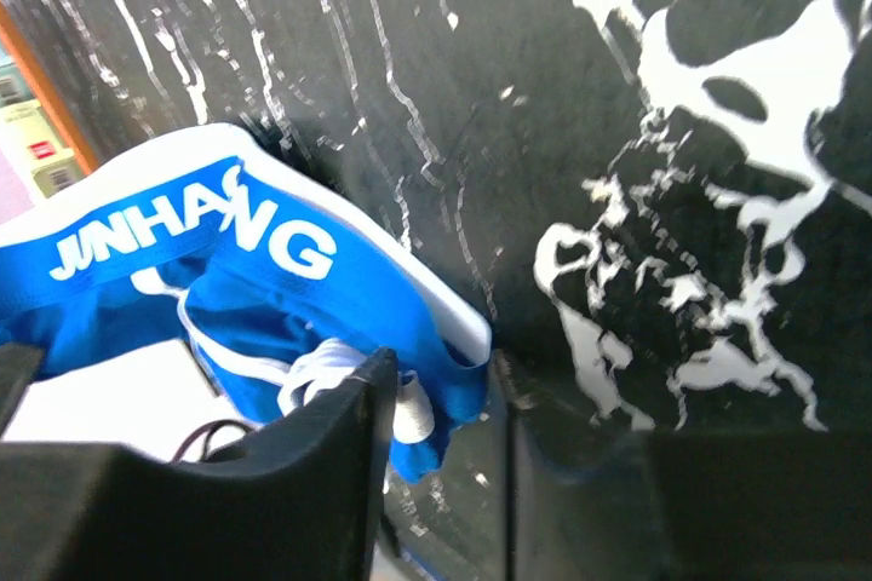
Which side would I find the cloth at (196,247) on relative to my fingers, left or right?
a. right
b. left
b
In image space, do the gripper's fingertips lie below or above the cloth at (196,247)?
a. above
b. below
b
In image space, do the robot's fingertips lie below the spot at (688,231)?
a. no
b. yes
b
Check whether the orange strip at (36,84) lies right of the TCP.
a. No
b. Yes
a
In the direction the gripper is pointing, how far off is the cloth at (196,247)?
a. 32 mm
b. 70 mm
b
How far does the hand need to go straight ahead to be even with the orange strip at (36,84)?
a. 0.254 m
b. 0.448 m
a
